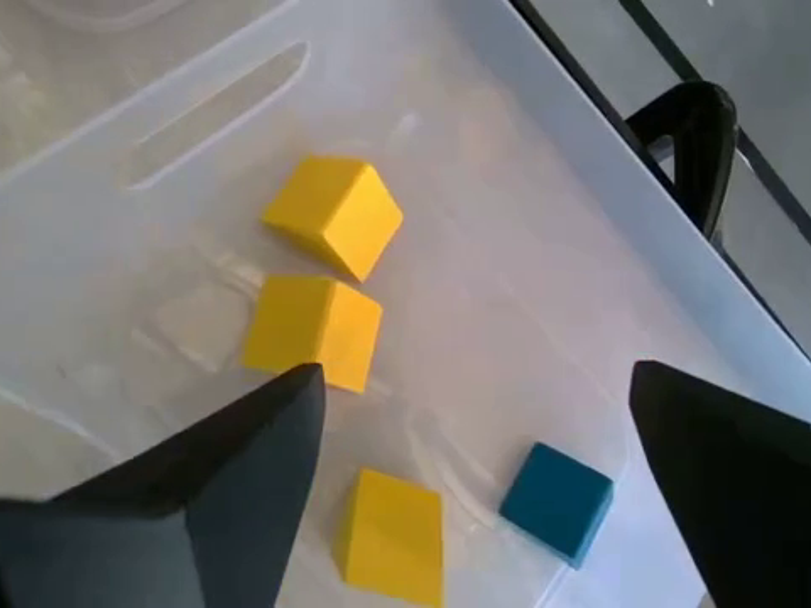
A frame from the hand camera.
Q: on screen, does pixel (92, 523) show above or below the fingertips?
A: Below.
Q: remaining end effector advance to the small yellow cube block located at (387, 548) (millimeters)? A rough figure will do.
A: Approximately 39 mm.
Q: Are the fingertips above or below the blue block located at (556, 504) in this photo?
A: Above.
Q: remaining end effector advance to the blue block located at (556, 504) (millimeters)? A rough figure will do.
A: Approximately 63 mm.
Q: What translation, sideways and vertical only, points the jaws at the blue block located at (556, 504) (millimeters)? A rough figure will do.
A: 36 mm to the right, 80 mm down.
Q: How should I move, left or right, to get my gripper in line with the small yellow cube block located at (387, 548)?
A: Left.
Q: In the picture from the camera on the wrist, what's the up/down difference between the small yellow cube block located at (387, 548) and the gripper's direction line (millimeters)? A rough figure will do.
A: 77 mm down.
